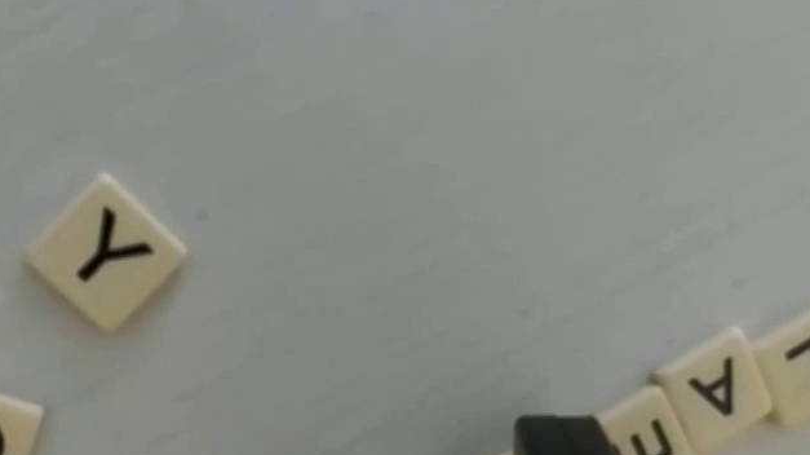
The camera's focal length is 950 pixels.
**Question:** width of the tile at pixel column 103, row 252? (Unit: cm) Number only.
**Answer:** 1.9

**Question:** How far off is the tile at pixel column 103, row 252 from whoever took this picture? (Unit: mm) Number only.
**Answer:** 151

